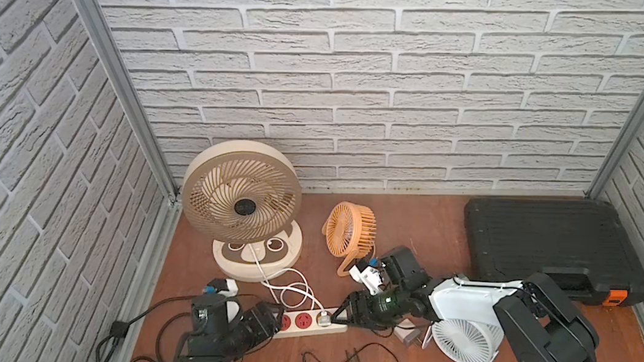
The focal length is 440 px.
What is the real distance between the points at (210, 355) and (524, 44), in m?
0.870
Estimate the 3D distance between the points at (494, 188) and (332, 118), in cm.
50.8
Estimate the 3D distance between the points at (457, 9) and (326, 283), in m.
0.647
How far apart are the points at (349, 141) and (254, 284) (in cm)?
43.0
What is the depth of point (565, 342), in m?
0.566
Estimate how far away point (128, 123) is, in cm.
104.9
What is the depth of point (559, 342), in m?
0.566
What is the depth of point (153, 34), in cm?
92.6
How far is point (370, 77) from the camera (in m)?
1.001
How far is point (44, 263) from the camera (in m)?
0.769
